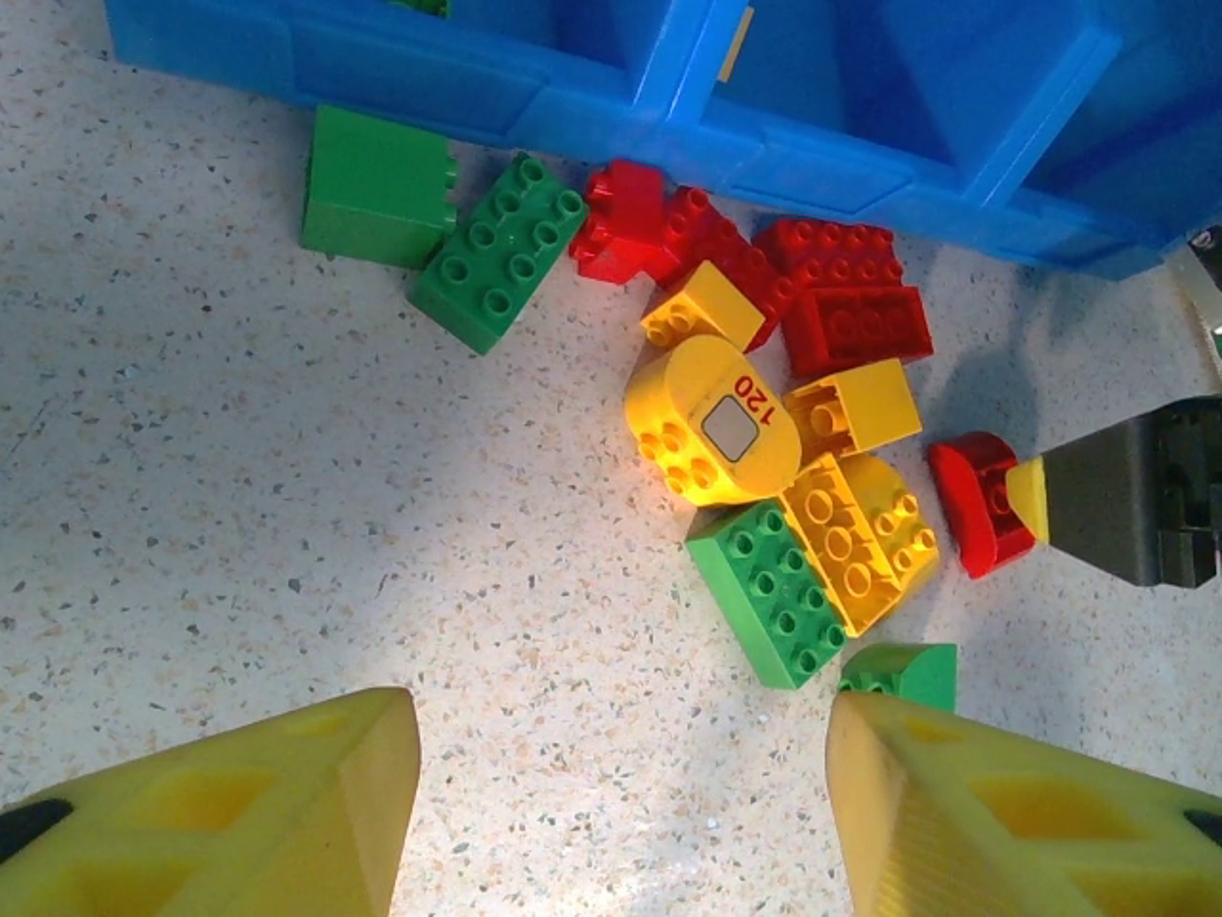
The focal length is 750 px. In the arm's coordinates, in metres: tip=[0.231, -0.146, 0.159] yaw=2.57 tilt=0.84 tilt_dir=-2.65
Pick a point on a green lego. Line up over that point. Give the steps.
Green lego: pixel (379, 182)
Where the gripper would land: (388, 677)
Error right in the picture ≈ -0.019 m
Error up in the picture ≈ 0.141 m
Picture right, in the arm's axes = (cos(yaw), sin(yaw)) = (cos(2.57), sin(2.57)) = (-0.841, 0.541)
Picture up, in the arm's axes = (-sin(yaw), cos(yaw)) = (-0.541, -0.841)
Move = error right * picture right + error up * picture up = -0.019 * (-0.841, 0.541) + 0.141 * (-0.541, -0.841) = (-0.060, -0.129) m
New position = tip + move = (0.231, -0.146) + (-0.060, -0.129) = (0.171, -0.275) m
Distance to move = sqrt((-0.060)^2 + (-0.129)^2) = 0.142 m
Lined up to begin with (within 0.02 m)? 0.142 >= 0.02, so no
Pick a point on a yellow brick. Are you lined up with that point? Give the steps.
Yellow brick: pixel (707, 419)
Where the gripper would land: (388, 677)
Error right in the picture ≈ 0.093 m
Error up in the picture ≈ 0.084 m
Picture right, in the arm's axes = (cos(yaw), sin(yaw)) = (cos(2.57), sin(2.57)) = (-0.841, 0.541)
Picture up, in the arm's axes = (-sin(yaw), cos(yaw)) = (-0.541, -0.841)
Move = error right * picture right + error up * picture up = 0.093 * (-0.841, 0.541) + 0.084 * (-0.541, -0.841) = (-0.124, -0.020) m
New position = tip + move = (0.231, -0.146) + (-0.124, -0.020) = (0.107, -0.166) m
Distance to move = sqrt((-0.124)^2 + (-0.020)^2) = 0.126 m
Lined up (within 0.02 m)? 0.126 >= 0.02, so no
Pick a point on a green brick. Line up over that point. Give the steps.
Green brick: pixel (760, 581)
Where the gripper would land: (388, 677)
Error right in the picture ≈ 0.122 m
Error up in the picture ≈ 0.031 m
Picture right, in the arm's axes = (cos(yaw), sin(yaw)) = (cos(2.57), sin(2.57)) = (-0.841, 0.541)
Picture up, in the arm's axes = (-sin(yaw), cos(yaw)) = (-0.541, -0.841)
Move = error right * picture right + error up * picture up = 0.122 * (-0.841, 0.541) + 0.031 * (-0.541, -0.841) = (-0.119, 0.040) m
New position = tip + move = (0.231, -0.146) + (-0.119, 0.040) = (0.112, -0.106) m
Distance to move = sqrt((-0.119)^2 + 0.040^2) = 0.126 m
Lined up to begin with (within 0.02 m)? 0.126 >= 0.02, so no
